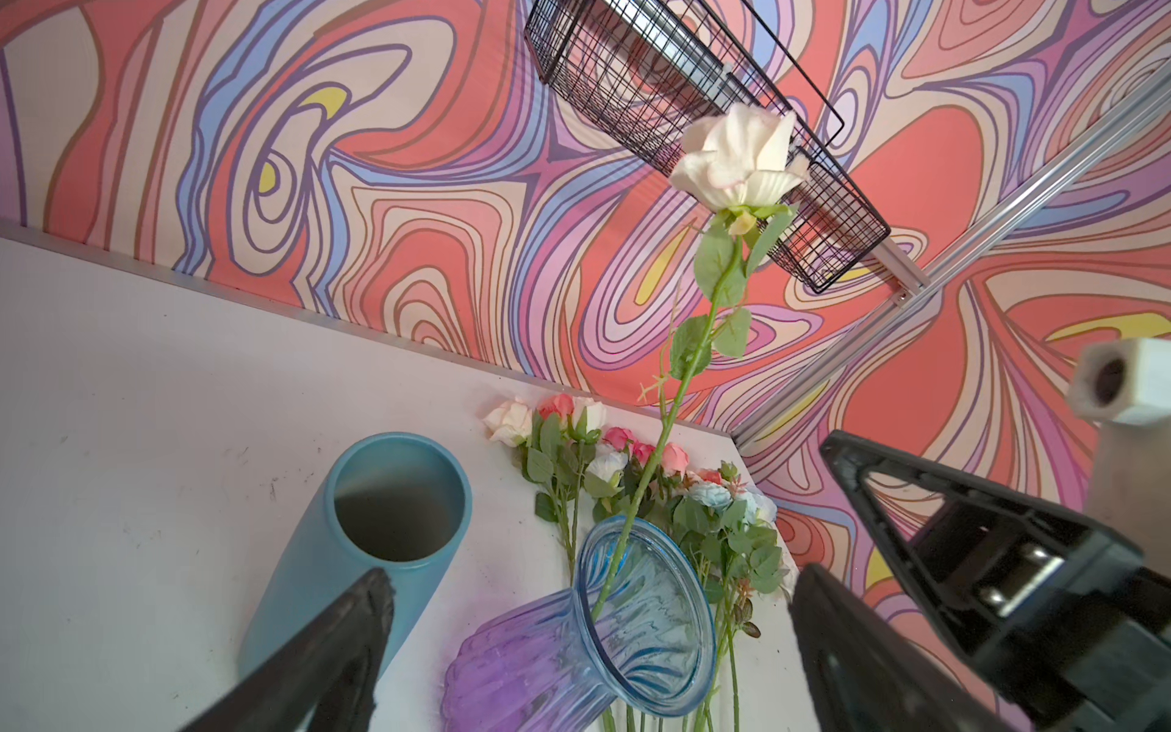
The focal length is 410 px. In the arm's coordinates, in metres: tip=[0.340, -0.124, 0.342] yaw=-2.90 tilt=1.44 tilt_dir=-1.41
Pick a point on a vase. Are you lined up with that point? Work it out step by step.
Vase: pixel (543, 667)
Spot straight below the gripper: below the image
Offset right in the image ~ 0.092 m
Offset up in the image ~ 0.060 m
Image right, in the arm's axes = (cos(yaw), sin(yaw)) = (cos(-2.90), sin(-2.90)) = (-0.971, -0.239)
Image up, in the arm's axes = (-sin(yaw), cos(yaw)) = (0.239, -0.971)
Move = offset right * image right + offset up * image up = 0.092 * (-0.971, -0.239) + 0.060 * (0.239, -0.971) = (-0.075, -0.080) m
Goal = tip + move = (0.340, -0.124) + (-0.075, -0.080) = (0.265, -0.204) m
Distance to move = sqrt((-0.075)**2 + (-0.080)**2) = 0.110 m
Lined up (within 0.02 m)? 0.110 >= 0.02, so no
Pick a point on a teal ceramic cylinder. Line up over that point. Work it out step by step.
Teal ceramic cylinder: pixel (396, 489)
Spot straight below the gripper: below the image
Offset right in the image ~ -0.035 m
Offset up in the image ~ 0.110 m
Image right, in the arm's axes = (cos(yaw), sin(yaw)) = (cos(-2.90), sin(-2.90)) = (-0.971, -0.239)
Image up, in the arm's axes = (-sin(yaw), cos(yaw)) = (0.239, -0.971)
Move = offset right * image right + offset up * image up = -0.035 * (-0.971, -0.239) + 0.110 * (0.239, -0.971) = (0.060, -0.098) m
Goal = tip + move = (0.340, -0.124) + (0.060, -0.098) = (0.400, -0.222) m
Distance to move = sqrt(0.060**2 + (-0.098)**2) = 0.115 m
Lined up before moving (within 0.02 m)? 0.115 >= 0.02, so no
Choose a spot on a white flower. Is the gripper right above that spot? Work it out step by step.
White flower: pixel (729, 169)
Spot straight below the gripper: below the image
Offset right in the image ~ 0.043 m
Offset up in the image ~ 0.198 m
Image right, in the arm's axes = (cos(yaw), sin(yaw)) = (cos(-2.90), sin(-2.90)) = (-0.971, -0.239)
Image up, in the arm's axes = (-sin(yaw), cos(yaw)) = (0.239, -0.971)
Move = offset right * image right + offset up * image up = 0.043 * (-0.971, -0.239) + 0.198 * (0.239, -0.971) = (0.006, -0.203) m
Goal = tip + move = (0.340, -0.124) + (0.006, -0.203) = (0.346, -0.327) m
Distance to move = sqrt(0.006**2 + (-0.203)**2) = 0.203 m
Lined up (within 0.02 m)? 0.203 >= 0.02, so no
